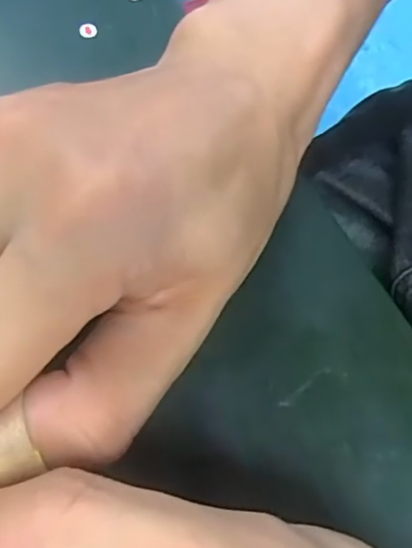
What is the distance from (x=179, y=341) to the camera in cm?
11.6

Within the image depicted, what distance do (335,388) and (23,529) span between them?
101 mm

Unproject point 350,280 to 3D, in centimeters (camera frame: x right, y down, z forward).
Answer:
(4.3, 0.1, 17.2)

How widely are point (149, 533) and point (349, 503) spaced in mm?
83

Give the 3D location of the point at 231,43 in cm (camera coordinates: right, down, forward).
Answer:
(0.7, -6.4, 15.0)

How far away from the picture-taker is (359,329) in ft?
0.551

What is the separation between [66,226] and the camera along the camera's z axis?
0.285 feet

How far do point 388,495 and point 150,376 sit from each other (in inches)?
3.21

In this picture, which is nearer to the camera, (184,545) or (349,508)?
(184,545)

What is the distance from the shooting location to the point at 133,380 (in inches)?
4.28

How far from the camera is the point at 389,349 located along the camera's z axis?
0.549 feet

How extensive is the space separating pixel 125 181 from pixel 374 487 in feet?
0.366

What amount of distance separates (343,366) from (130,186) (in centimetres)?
9.9

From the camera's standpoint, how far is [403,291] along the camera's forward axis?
13.10 inches

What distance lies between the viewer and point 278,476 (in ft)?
0.504

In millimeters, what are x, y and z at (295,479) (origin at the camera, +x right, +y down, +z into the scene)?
(23, 54, 153)

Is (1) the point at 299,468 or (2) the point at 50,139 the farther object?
(1) the point at 299,468

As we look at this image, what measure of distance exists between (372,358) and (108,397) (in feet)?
0.295

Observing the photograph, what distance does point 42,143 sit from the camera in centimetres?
9.1

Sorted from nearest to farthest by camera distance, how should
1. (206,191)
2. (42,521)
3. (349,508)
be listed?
1. (42,521)
2. (206,191)
3. (349,508)

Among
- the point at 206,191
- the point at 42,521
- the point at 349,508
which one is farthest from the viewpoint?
the point at 349,508

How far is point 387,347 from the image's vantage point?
0.167m

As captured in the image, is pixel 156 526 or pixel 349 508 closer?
pixel 156 526
